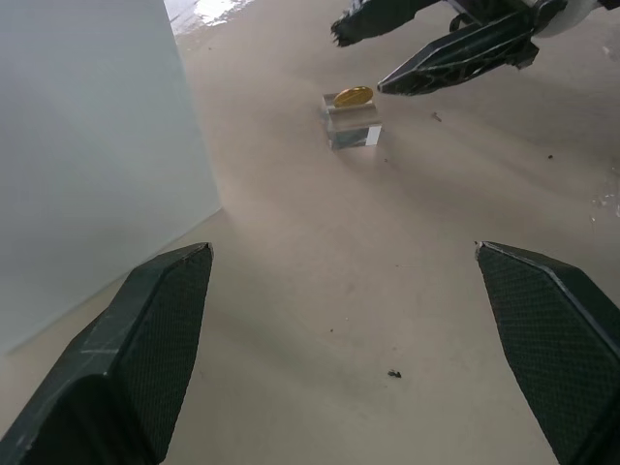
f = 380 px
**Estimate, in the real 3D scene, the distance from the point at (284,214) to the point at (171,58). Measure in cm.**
11cm

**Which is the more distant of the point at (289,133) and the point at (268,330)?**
the point at (289,133)

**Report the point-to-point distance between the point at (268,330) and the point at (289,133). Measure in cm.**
12cm

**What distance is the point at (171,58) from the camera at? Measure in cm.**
12cm

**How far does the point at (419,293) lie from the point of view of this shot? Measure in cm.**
19cm

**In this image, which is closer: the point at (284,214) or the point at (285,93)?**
the point at (284,214)

